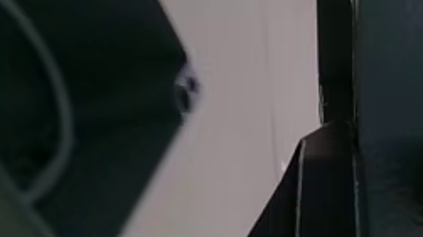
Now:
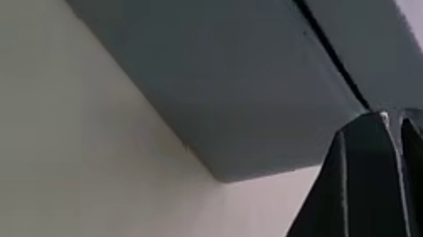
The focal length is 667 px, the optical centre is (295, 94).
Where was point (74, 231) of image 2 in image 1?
out of view
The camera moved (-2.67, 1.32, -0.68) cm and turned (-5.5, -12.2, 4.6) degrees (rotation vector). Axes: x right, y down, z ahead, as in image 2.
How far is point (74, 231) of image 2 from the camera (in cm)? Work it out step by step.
In image 1: out of view, so can't triangulate
Depth ≈ 12.1 cm
